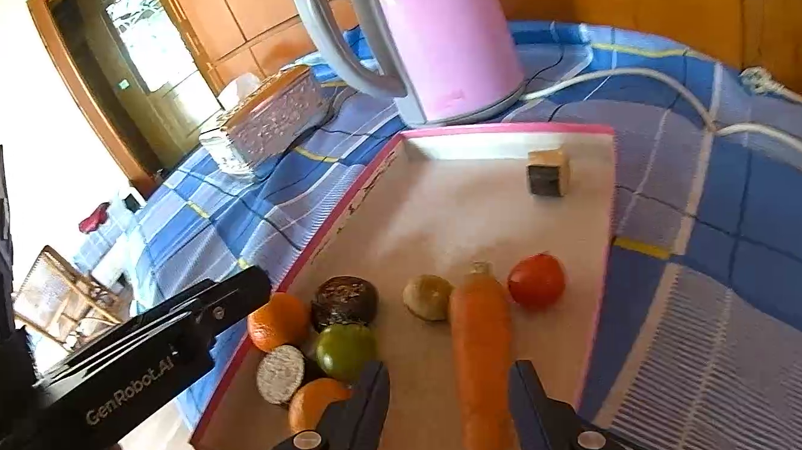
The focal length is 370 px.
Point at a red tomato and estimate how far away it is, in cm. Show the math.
Location: (538, 281)
Opposite edges: (511, 295), (562, 269)
Apparent size = sqrt((562 - 511)^2 + (295 - 269)^2) = 57 px
Real size ≈ 2.9 cm
Distance from the camera = focal length * real size / apparent size = 370 * 2.9 / 57 = 18.8 cm
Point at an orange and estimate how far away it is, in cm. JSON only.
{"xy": [280, 322], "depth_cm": 19.3}
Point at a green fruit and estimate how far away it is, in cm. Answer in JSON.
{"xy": [343, 346], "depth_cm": 18.0}
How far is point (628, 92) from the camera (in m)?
0.304
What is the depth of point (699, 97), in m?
0.286
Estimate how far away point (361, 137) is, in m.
0.408
